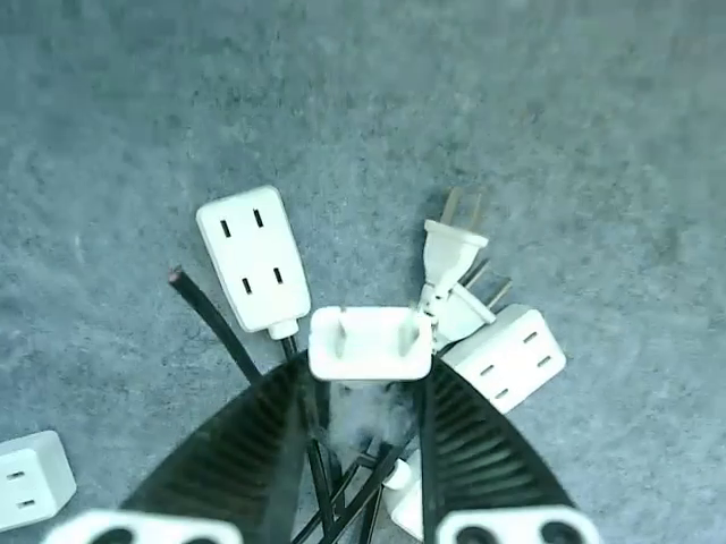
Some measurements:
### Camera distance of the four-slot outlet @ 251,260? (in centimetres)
approx. 18.1 cm

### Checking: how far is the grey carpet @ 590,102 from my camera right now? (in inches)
approx. 8.0 in

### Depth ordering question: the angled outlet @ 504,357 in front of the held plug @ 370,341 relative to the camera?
no

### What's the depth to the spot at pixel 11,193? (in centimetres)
approx. 18.8 cm

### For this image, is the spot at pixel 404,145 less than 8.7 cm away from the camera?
no

